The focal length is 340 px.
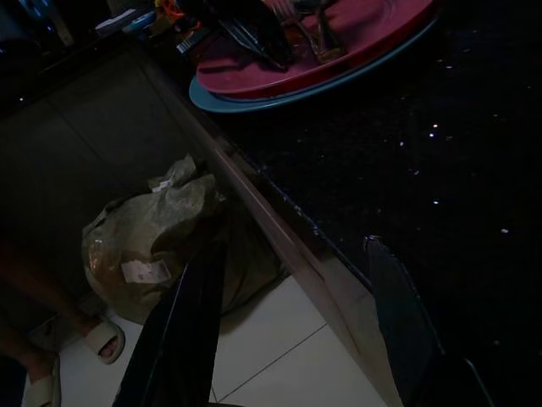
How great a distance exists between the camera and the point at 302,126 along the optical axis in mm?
217

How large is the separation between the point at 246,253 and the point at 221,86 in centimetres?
83.4

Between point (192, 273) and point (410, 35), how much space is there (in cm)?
21.1

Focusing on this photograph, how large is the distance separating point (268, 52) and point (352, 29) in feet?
0.228

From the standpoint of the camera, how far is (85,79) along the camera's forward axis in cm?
98.4

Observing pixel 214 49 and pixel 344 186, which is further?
pixel 214 49

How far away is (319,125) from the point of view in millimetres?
211

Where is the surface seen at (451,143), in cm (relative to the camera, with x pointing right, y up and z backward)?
(8.5, 2.4, -16.2)

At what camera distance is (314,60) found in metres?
0.250

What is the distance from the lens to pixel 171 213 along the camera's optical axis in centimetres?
89.7

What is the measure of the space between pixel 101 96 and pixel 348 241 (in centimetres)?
108.0

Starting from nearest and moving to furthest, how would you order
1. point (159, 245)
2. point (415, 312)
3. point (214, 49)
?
point (415, 312)
point (214, 49)
point (159, 245)

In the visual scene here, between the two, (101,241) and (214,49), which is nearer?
(214,49)

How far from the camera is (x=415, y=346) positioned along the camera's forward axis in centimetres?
7.4

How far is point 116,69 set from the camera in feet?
3.292

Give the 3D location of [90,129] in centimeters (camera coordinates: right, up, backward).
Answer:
(-56.3, 20.4, -105.1)

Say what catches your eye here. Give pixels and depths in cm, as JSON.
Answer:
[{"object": "green bag", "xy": [162, 229], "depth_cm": 88.0}]

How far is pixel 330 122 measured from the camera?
8.23 inches
